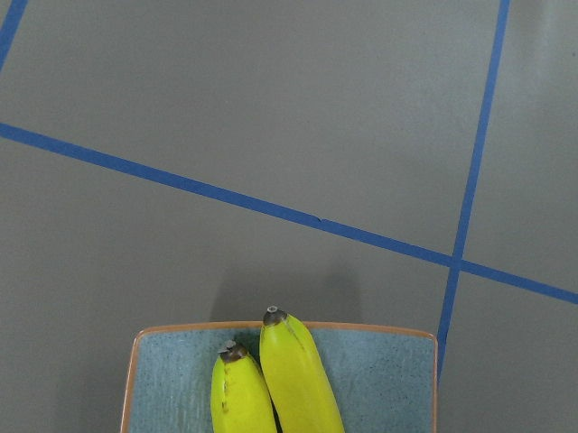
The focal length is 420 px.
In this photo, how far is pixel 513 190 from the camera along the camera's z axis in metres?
0.406

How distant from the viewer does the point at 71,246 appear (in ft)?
1.022

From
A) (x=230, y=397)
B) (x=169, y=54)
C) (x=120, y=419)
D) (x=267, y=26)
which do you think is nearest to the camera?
(x=230, y=397)

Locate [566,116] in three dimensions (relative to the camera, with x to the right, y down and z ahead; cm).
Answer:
(28.6, -10.5, 42.9)

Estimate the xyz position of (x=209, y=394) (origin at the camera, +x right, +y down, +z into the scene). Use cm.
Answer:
(-5.3, 11.8, 28.0)

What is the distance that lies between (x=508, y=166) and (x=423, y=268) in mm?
137

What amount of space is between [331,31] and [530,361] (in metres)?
0.358

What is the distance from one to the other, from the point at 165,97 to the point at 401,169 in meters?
0.212

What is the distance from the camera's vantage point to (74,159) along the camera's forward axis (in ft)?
1.040

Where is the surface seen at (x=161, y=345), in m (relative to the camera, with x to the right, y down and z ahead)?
(-0.080, 0.079, 0.261)

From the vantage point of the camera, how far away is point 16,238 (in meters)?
0.303

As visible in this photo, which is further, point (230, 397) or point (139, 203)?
point (139, 203)

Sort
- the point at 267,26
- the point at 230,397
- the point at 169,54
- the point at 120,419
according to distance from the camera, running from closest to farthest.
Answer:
the point at 230,397 → the point at 120,419 → the point at 169,54 → the point at 267,26

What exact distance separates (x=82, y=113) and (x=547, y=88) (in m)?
0.439

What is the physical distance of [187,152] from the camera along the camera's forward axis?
33.7 centimetres

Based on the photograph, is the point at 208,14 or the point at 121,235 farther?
the point at 208,14

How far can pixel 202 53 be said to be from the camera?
1.138ft

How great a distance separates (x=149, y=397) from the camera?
0.261 meters

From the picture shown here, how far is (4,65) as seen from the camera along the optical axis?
1.022 feet

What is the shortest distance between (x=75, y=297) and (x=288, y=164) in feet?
0.636

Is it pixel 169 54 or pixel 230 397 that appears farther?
pixel 169 54

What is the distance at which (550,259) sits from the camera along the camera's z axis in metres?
0.409

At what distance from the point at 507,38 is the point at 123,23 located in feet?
1.192
